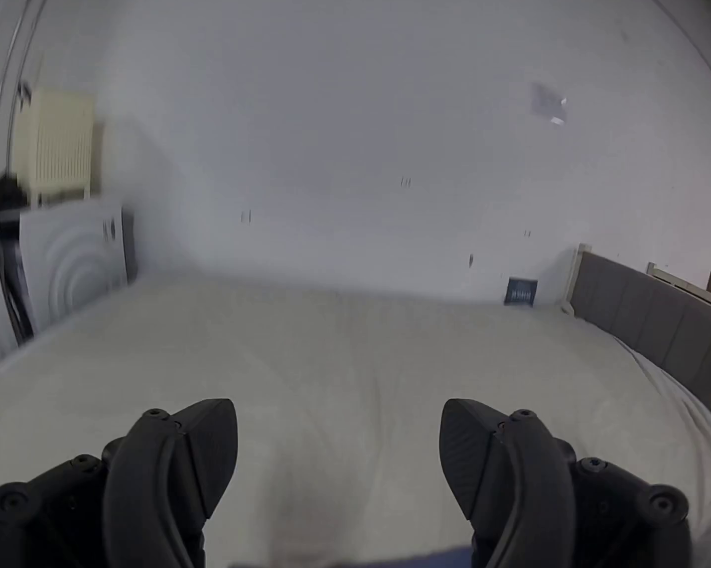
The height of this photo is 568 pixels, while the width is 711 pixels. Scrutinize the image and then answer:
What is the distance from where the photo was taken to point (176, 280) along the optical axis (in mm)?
987

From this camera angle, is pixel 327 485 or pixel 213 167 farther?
pixel 213 167

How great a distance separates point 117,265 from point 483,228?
5.334 feet

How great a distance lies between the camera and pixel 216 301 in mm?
866

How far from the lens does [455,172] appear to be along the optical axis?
3.513ft

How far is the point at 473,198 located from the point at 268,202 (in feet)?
2.804

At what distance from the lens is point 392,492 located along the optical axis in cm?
35.1

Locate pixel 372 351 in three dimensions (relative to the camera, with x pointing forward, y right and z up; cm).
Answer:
(72.8, 4.7, -17.5)

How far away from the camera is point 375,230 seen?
1137 mm

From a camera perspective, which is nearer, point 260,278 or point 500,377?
point 500,377

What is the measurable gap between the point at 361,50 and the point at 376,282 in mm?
987

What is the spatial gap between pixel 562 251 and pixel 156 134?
2.028 meters

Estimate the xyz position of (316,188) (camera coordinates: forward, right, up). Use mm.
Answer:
(1079, -152, 381)

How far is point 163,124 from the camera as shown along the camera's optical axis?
952mm

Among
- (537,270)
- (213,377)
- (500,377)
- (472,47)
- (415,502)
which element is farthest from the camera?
(537,270)

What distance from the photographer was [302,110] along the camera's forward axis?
0.976 m

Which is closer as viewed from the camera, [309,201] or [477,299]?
[309,201]

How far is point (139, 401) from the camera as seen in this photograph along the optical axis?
40.6 centimetres

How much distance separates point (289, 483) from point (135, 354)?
476mm

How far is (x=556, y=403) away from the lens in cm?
54.0

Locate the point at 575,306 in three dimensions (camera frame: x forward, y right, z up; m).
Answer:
(1.104, 1.057, -0.115)

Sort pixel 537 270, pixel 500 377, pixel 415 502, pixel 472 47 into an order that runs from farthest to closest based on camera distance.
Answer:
pixel 537 270 → pixel 472 47 → pixel 500 377 → pixel 415 502

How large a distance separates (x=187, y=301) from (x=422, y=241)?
92.7 centimetres
